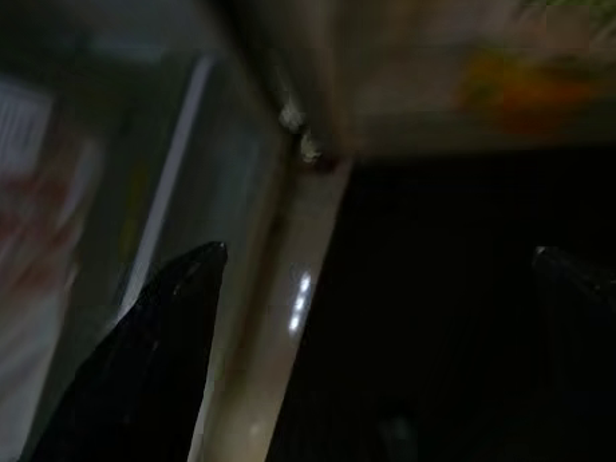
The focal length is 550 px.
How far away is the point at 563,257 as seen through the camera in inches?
3.96

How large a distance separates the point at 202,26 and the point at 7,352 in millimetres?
241

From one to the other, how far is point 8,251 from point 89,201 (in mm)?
58

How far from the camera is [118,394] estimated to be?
2.89 inches

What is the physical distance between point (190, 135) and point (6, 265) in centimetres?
15.9

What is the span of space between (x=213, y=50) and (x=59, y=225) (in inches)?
6.58

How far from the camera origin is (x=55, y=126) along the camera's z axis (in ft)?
1.15

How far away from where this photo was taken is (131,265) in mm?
402

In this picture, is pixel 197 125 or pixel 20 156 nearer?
pixel 20 156

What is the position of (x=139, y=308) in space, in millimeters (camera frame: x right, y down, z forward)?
(-26, 12, 86)

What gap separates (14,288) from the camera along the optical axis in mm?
335

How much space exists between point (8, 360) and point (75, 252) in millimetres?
73

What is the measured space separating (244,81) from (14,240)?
8.63 inches

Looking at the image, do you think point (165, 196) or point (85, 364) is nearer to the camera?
point (85, 364)

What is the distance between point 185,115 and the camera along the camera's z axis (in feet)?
1.38

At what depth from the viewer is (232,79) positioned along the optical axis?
0.45m

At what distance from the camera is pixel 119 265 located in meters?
0.39

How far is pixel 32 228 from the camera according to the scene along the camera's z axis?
34.1 cm

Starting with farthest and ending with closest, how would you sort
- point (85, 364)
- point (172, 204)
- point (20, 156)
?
1. point (172, 204)
2. point (20, 156)
3. point (85, 364)

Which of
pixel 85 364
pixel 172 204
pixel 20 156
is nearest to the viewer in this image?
pixel 85 364

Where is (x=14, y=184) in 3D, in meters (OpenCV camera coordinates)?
(-0.174, -0.028, 0.331)

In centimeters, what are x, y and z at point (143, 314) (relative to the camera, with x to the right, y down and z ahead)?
(-2.5, 1.2, 8.5)

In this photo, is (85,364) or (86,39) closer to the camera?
(85,364)
